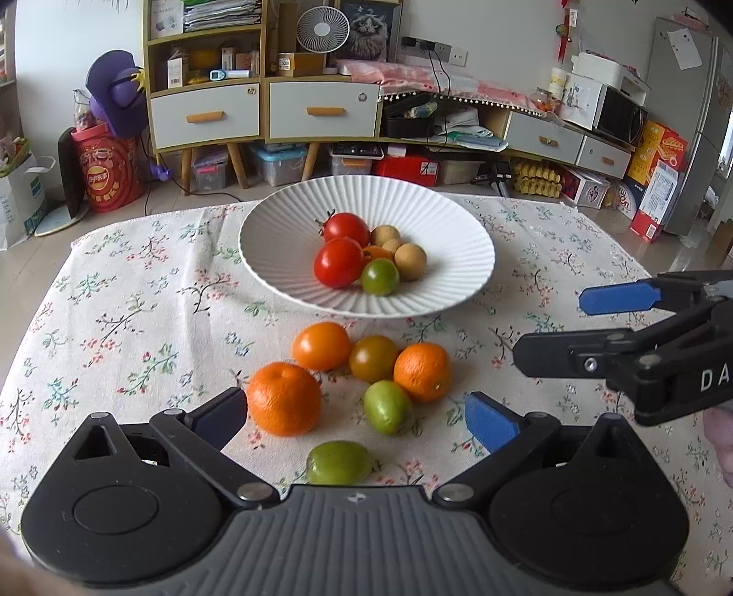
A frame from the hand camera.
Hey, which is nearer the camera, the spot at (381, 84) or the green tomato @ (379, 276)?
green tomato @ (379, 276)
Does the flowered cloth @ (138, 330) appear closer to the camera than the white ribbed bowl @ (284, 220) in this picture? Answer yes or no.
Yes.
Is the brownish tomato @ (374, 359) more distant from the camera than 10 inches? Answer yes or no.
No.
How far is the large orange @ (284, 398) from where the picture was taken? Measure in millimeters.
169
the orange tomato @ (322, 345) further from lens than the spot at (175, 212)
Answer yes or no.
No.
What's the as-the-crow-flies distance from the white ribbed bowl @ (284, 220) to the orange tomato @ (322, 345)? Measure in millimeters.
146
